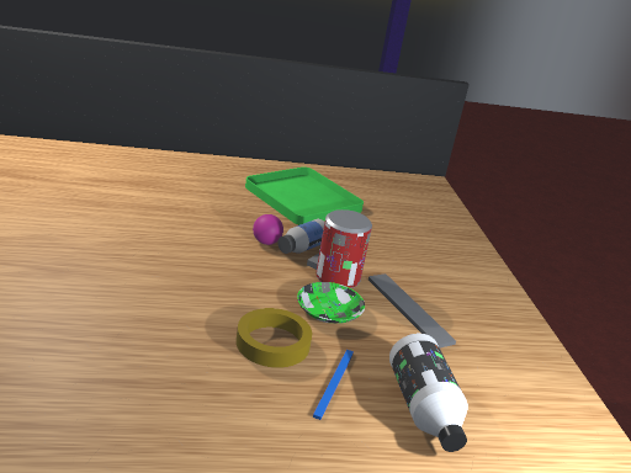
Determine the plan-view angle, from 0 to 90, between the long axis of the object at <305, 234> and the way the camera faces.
38 degrees
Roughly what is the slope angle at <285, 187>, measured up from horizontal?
0 degrees
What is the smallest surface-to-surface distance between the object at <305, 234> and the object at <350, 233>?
1.7 inches
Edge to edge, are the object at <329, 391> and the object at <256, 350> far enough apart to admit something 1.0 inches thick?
yes
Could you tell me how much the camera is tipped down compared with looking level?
28 degrees
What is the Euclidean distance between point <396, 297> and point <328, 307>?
4.7 inches
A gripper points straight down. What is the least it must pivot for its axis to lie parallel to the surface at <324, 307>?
90 degrees
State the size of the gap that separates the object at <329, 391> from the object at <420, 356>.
2.2 inches
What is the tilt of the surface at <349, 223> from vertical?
88 degrees
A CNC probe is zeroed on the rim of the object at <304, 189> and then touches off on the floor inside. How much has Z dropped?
0.7 inches
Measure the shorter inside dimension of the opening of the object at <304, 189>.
6.4 inches
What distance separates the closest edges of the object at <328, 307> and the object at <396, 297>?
2.3 inches
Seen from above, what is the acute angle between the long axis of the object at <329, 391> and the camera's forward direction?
14 degrees
